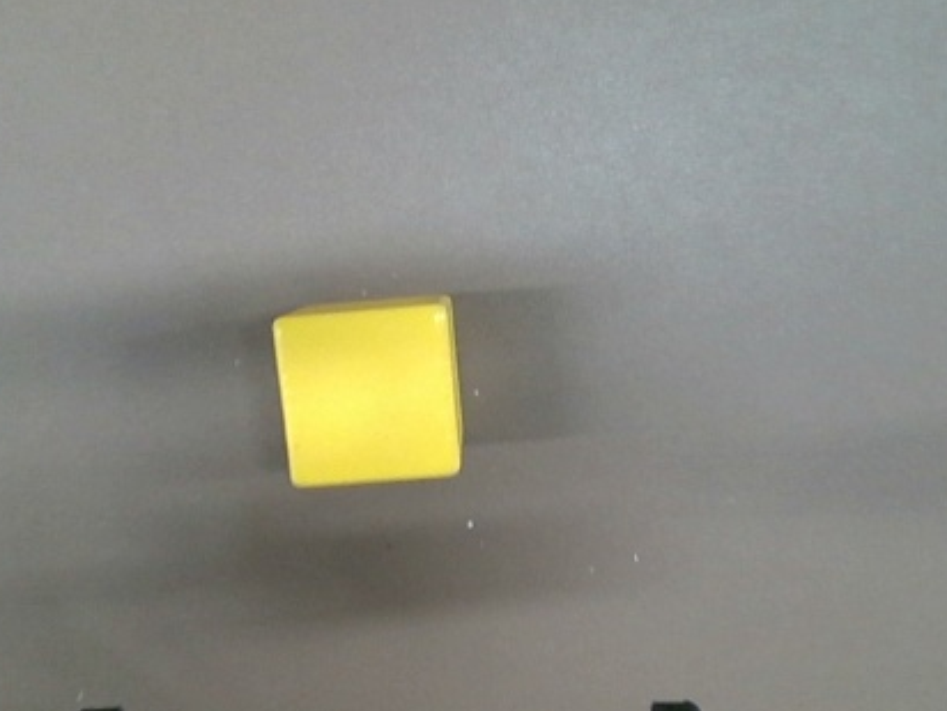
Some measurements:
Measured across, the yellow block seen at (368,371) comes to 5.3 centimetres.
From the viewpoint of this photo, the yellow block seen at (368,371) is 26.7 centimetres away.
